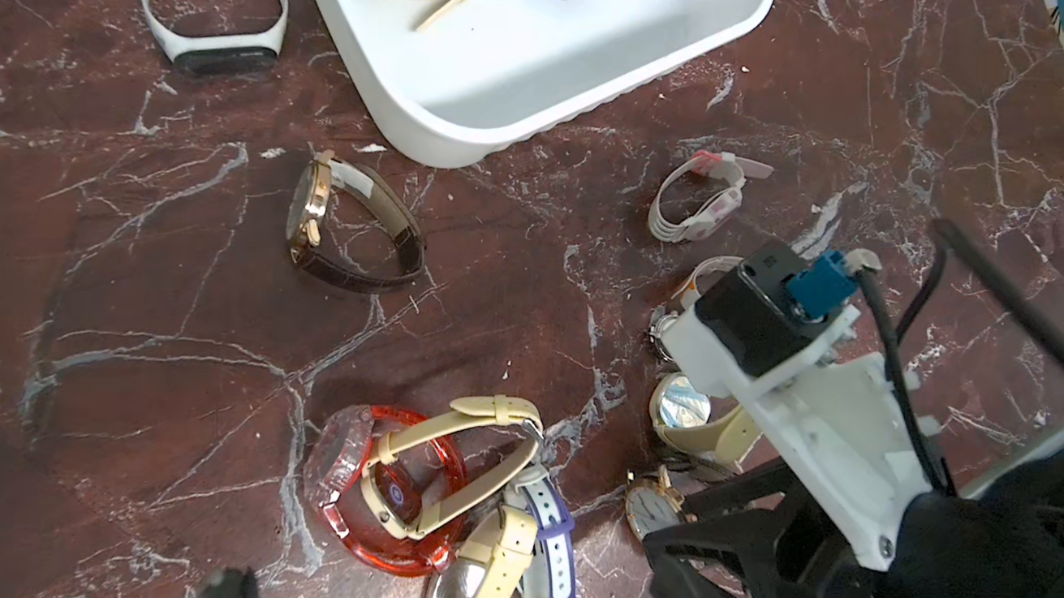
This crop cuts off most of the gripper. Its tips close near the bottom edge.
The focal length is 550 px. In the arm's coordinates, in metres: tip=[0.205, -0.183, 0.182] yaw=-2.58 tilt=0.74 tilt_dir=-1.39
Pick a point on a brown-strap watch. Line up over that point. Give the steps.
Brown-strap watch: pixel (351, 233)
Going straight down, the gripper lands at: (347, 482)
Gap right in the picture: about 0.003 m
Gap up in the picture: about 0.108 m
Picture right, in the arm's axes = (cos(yaw), sin(yaw)) = (cos(-2.58), sin(-2.58)) = (-0.846, -0.533)
Picture up, in the arm's axes = (-sin(yaw), cos(yaw)) = (0.533, -0.846)
Move = gap right * picture right + gap up * picture up = 0.003 * (-0.846, -0.533) + 0.108 * (0.533, -0.846) = (0.055, -0.093) m
Goal = tip + move = (0.205, -0.183) + (0.055, -0.093) = (0.260, -0.276) m
Length of the move = sqrt(0.055^2 + (-0.093)^2) = 0.108 m
Lined up before the move (within 0.02 m)? 0.108 >= 0.02, so no
